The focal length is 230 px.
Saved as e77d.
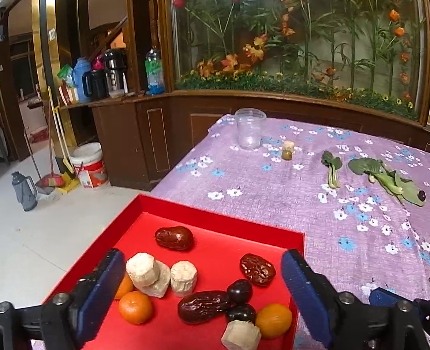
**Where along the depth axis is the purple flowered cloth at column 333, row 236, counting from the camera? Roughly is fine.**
29 cm

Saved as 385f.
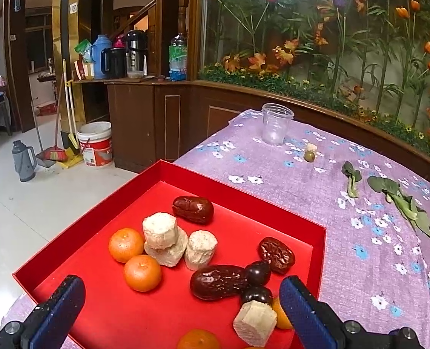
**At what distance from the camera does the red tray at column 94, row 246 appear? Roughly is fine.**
21 cm

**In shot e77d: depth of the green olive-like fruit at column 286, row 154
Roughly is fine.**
49 cm

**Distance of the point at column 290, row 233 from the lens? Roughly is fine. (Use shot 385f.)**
27 cm

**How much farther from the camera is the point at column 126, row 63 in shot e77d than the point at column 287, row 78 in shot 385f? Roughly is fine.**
24 cm

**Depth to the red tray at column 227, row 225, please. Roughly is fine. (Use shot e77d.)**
28 cm

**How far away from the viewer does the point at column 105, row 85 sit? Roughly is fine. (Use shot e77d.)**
144 cm

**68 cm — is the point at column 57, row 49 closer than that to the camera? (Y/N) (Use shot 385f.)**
N

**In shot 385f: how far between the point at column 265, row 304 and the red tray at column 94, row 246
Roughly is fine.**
18 cm

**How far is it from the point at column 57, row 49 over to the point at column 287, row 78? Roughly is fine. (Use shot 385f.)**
193 cm

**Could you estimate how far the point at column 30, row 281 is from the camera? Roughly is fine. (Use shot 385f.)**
14 cm

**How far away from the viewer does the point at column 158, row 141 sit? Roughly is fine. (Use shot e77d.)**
157 cm

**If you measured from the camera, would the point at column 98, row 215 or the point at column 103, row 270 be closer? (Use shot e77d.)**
the point at column 103, row 270

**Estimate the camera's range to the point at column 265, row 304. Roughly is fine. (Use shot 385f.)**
16 cm

